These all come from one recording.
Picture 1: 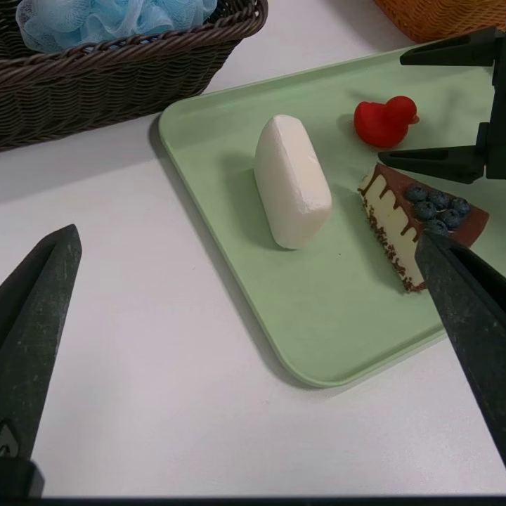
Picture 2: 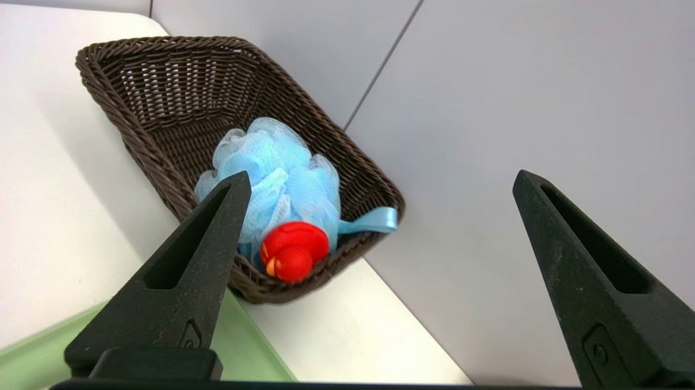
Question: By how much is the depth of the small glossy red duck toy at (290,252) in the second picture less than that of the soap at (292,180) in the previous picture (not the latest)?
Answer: 6.1 centimeters

